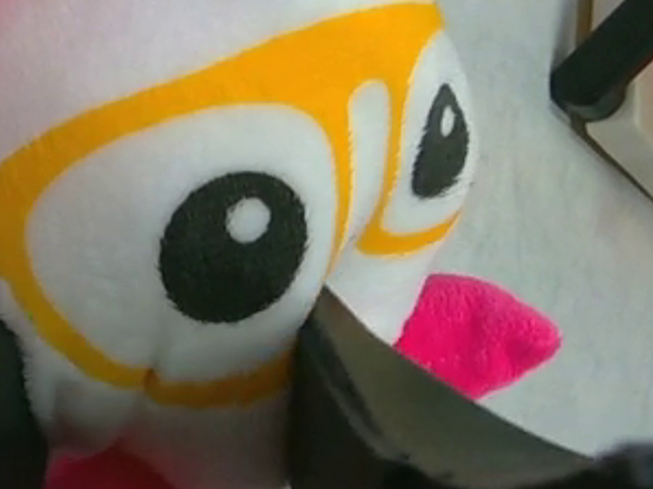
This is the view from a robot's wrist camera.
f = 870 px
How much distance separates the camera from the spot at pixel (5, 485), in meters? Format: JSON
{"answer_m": 0.100}
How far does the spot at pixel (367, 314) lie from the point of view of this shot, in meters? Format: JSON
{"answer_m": 0.134}
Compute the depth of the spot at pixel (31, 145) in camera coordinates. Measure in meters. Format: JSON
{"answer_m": 0.096}
